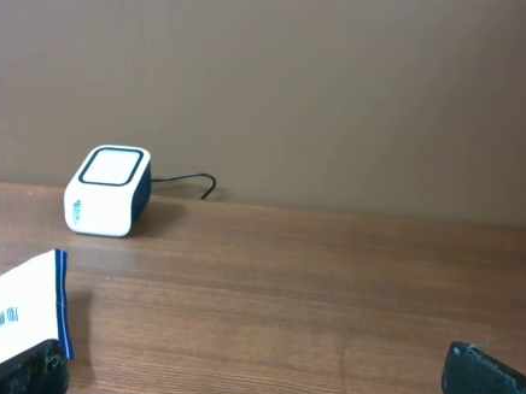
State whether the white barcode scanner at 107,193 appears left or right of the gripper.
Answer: Left
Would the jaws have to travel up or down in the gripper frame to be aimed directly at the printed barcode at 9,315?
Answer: Down
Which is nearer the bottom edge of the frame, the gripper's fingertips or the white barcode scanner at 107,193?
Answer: The gripper's fingertips
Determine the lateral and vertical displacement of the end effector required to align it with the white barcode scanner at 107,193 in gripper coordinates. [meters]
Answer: 0.19 meters left, 0.11 meters down
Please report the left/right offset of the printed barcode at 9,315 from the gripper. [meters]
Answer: 0.19 meters left
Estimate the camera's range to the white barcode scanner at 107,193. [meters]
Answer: 0.49 meters
